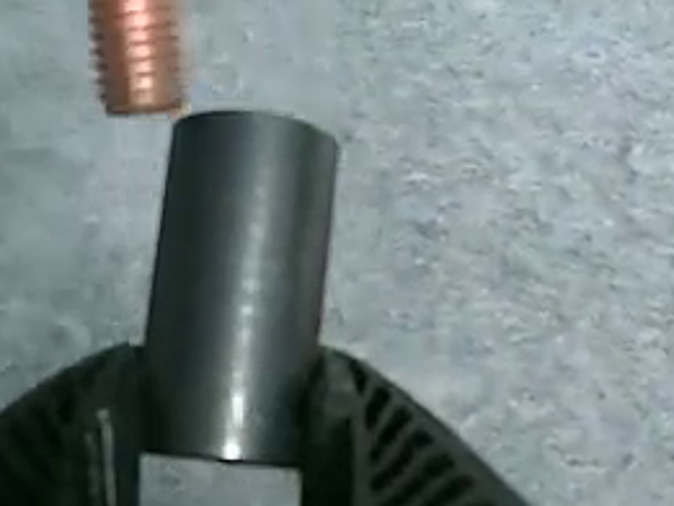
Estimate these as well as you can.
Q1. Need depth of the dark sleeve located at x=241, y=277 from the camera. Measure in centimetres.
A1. around 12.9 centimetres

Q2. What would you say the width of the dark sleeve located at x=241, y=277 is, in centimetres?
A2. around 2.0 centimetres

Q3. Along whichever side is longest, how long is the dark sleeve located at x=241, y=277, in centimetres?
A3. around 3.9 centimetres

